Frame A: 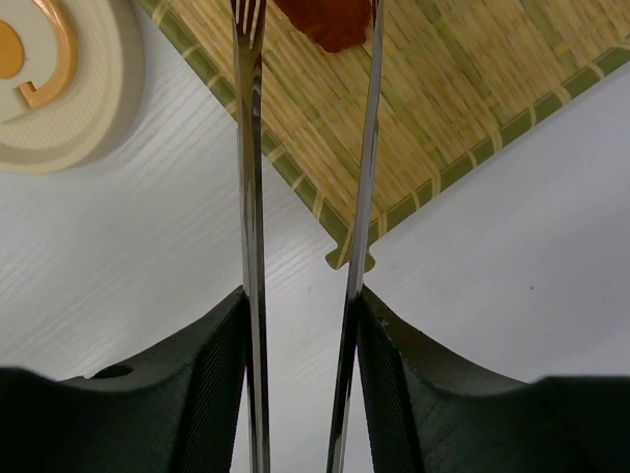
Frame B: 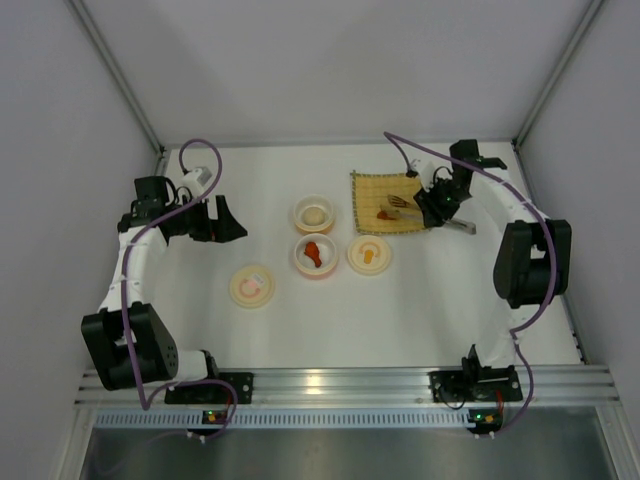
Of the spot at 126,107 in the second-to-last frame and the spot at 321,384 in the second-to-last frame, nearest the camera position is the spot at 126,107 in the second-to-last frame.
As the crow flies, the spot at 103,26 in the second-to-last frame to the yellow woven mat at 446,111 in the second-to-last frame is 15.9 cm.
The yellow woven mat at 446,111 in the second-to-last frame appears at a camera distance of 19.1 cm.
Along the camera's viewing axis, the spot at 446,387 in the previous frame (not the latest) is 6.4 cm out.
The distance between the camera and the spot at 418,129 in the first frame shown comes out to 19.4 cm.
